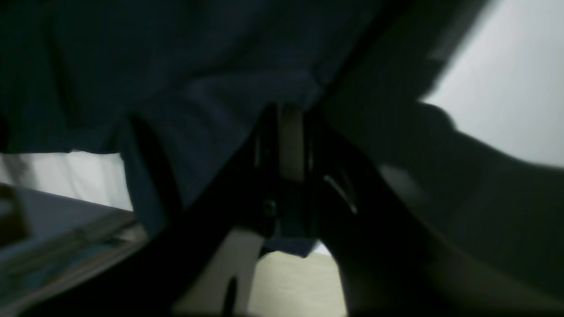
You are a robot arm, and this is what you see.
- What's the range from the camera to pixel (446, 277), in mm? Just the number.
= 51
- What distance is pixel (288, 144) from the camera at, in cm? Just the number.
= 9.5
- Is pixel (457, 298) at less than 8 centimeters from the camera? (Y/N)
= Y
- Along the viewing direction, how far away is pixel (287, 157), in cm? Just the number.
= 9.5
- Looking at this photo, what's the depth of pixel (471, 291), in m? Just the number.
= 0.048
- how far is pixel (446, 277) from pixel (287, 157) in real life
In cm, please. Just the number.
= 5.4
